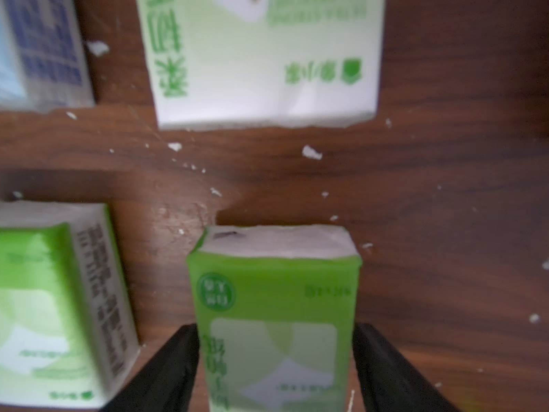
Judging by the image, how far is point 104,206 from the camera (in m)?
0.092

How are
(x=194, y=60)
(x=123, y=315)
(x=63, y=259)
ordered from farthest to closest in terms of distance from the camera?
1. (x=123, y=315)
2. (x=63, y=259)
3. (x=194, y=60)

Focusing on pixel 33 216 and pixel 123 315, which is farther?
pixel 123 315

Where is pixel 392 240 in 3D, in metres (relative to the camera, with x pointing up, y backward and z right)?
(-0.013, -0.094, 0.047)

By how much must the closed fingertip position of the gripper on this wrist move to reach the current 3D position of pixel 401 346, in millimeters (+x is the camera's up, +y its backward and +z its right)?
(-8, -13, 56)

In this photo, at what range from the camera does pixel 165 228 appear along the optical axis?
0.321ft

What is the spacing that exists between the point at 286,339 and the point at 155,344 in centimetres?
8.1

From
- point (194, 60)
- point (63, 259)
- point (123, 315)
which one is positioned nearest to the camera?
point (194, 60)

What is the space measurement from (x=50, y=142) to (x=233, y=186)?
7.6cm

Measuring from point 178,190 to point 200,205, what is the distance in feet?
0.035

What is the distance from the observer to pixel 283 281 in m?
0.070

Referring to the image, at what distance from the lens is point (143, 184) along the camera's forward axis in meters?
0.094

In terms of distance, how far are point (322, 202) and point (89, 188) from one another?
0.097 metres

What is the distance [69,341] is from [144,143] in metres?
0.073

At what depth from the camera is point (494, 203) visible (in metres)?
0.088

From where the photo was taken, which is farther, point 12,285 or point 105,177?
point 105,177

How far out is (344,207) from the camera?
91 millimetres

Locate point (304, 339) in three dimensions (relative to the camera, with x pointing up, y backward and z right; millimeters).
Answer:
(-40, -75, 10)

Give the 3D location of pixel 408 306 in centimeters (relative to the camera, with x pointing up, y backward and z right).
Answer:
(-4.0, -10.2, 5.7)

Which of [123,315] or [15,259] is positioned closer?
[15,259]

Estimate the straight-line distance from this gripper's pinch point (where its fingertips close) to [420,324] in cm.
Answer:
6.3

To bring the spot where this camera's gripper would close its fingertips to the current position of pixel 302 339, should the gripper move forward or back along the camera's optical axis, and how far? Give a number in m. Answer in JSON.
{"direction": "back", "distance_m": 0.019}

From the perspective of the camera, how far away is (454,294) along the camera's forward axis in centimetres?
9.9

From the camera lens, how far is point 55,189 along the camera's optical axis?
9.5 cm

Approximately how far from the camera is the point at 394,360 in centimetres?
7.4

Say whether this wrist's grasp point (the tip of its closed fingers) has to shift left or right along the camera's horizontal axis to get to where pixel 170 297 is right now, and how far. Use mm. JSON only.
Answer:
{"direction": "left", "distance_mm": 51}

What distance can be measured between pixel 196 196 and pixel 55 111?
0.199 ft
